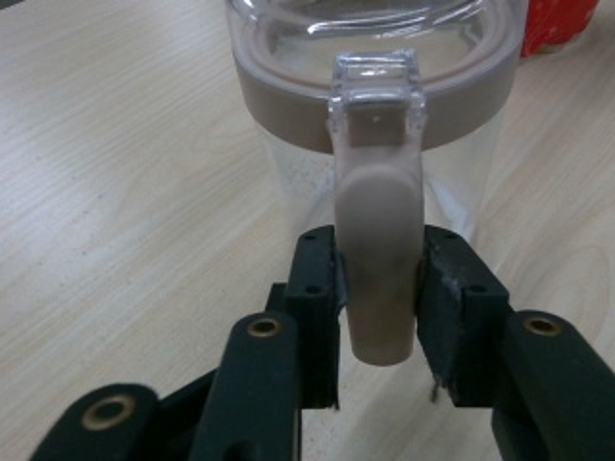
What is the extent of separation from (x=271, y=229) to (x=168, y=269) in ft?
0.16

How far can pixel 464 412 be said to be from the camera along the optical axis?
0.432 ft

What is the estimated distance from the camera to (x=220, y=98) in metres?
0.27

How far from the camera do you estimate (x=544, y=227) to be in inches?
6.75

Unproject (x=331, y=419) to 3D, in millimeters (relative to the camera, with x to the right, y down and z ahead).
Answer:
(8, 62, 137)

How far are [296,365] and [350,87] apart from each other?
0.179ft

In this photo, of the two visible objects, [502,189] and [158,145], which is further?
[158,145]

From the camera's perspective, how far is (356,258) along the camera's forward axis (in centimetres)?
8.8

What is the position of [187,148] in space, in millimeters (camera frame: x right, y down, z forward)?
(-66, -45, 238)

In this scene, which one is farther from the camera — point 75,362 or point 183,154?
point 183,154

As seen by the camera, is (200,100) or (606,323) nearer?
(606,323)

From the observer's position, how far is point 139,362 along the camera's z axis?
161 mm

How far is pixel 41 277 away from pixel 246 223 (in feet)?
0.30

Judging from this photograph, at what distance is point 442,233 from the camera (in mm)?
98

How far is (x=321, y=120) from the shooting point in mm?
98

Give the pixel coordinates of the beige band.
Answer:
[273,97]

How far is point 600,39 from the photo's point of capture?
25.8 cm

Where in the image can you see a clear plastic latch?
[375,91]

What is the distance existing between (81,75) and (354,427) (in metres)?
0.30
